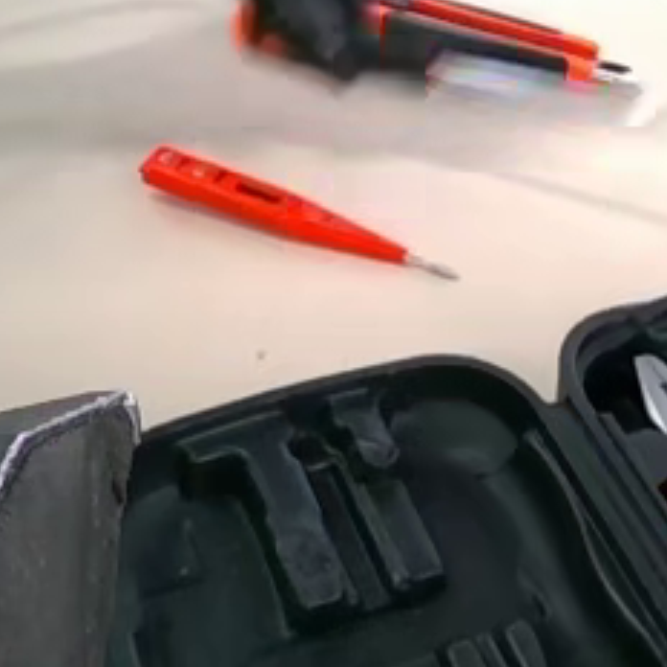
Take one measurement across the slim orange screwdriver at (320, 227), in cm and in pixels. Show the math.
Actual size ≈ 12.1 cm
Edges: (143, 161), (456, 278)
Size in the image = √((456 - 143)² + (278 - 161)²) = 334 px
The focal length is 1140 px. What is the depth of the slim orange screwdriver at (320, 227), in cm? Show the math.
Distance = focal length × actual size / size in the image = 1140 × 12.1 / 334 = 41.3 cm
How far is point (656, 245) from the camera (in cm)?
43.3
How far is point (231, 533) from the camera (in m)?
0.313
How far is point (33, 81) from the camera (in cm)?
46.5
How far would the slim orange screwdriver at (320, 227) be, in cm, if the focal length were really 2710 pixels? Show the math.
Distance = focal length × actual size / size in the image = 2710 × 12.1 / 334 = 98.2 cm
